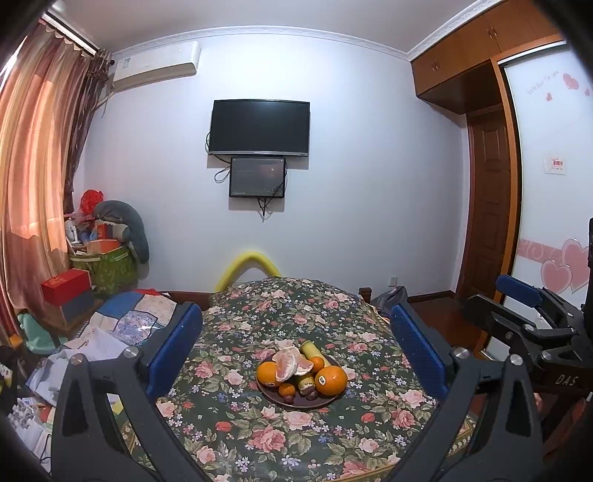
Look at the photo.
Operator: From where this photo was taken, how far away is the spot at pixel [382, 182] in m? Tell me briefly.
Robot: Somewhere near 1.8 metres.
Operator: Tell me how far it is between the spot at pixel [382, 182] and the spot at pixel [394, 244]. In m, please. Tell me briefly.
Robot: Around 0.6 metres.
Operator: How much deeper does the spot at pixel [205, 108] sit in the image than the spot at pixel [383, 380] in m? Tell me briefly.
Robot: I'd say 1.0 metres.
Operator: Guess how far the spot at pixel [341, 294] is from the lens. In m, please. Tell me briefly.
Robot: 0.9 metres or so.
